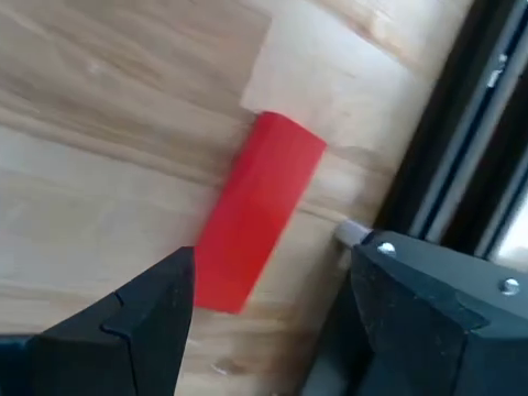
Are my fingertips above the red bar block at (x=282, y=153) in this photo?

no

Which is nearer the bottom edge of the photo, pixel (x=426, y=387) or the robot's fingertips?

pixel (x=426, y=387)

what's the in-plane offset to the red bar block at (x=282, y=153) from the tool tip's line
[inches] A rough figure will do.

right 0 in / up 1 in

